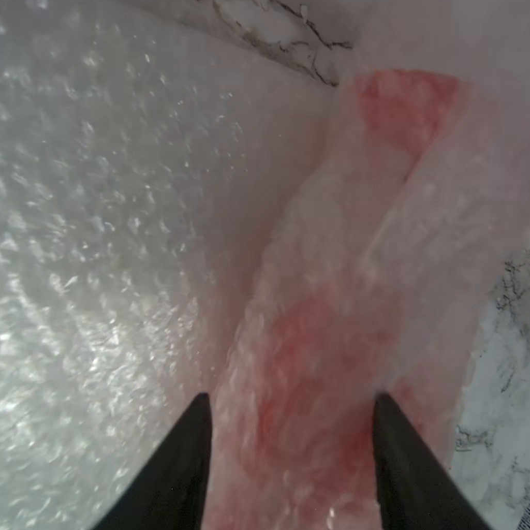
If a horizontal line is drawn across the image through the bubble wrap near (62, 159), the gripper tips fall below it.
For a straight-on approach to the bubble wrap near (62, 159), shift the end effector 82 millimeters left and 51 millimeters up.
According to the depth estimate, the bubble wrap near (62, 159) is 122 millimeters from the camera.
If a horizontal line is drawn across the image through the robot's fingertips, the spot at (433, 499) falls below it.
